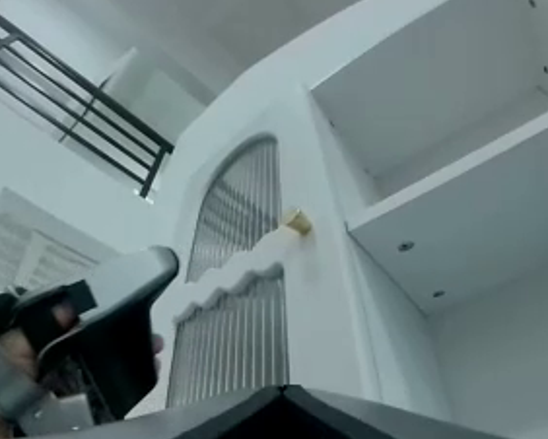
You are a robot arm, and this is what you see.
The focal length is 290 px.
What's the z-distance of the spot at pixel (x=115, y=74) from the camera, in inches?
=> 110.9 inches.
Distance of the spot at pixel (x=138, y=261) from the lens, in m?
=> 0.176 meters.
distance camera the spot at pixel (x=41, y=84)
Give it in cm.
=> 179.3 centimeters.
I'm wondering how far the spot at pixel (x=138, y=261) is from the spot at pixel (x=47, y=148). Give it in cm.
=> 171.3 centimeters.
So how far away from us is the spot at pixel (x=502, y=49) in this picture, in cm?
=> 38.5 centimeters.
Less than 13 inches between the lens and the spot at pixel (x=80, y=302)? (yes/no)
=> Yes.
